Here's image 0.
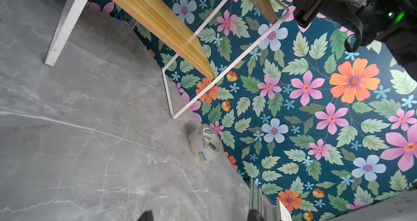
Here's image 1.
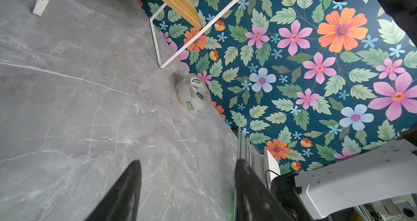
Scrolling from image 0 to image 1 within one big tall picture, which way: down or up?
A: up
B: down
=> B
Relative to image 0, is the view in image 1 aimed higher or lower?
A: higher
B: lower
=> B
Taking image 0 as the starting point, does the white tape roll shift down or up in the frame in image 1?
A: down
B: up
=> B
